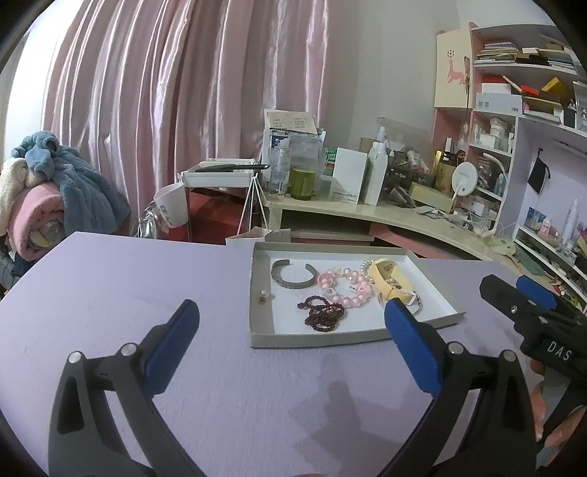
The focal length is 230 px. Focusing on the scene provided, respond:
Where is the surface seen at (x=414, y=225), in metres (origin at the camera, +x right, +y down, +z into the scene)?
(0.414, -0.050, 0.688)

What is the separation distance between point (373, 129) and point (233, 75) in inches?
28.12

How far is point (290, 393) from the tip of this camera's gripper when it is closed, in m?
0.110

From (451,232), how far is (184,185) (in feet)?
2.955

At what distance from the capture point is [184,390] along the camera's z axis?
0.497ft

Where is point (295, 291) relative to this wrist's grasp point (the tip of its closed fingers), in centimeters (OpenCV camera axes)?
(0.4, 3.6, 17.3)

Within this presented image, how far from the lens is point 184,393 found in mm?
148

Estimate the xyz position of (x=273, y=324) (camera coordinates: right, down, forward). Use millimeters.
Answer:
(-22, 96, 245)

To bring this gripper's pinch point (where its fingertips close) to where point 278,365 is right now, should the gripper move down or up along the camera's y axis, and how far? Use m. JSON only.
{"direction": "down", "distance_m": 0.088}

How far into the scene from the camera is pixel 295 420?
144 millimetres

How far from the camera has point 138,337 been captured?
188 millimetres

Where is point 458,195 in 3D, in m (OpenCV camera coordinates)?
(0.783, -0.210, 0.844)

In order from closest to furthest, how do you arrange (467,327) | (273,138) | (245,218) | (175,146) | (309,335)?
(309,335) < (467,327) < (245,218) < (273,138) < (175,146)

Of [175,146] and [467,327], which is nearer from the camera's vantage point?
[467,327]

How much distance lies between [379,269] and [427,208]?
72.1cm

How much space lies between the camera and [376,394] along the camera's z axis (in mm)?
168

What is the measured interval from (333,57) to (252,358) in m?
1.073

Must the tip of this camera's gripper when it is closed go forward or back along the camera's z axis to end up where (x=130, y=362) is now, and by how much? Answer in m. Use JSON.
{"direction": "back", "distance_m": 0.076}

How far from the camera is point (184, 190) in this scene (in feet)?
1.837

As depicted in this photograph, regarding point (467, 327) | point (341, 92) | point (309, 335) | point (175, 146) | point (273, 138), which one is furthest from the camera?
point (341, 92)

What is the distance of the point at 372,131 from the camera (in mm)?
994

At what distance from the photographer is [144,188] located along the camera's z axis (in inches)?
34.14

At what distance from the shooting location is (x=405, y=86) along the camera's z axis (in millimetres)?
888

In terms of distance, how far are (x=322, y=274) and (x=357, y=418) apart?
0.208 m

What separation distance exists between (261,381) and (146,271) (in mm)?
239

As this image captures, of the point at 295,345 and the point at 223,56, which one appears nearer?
the point at 295,345
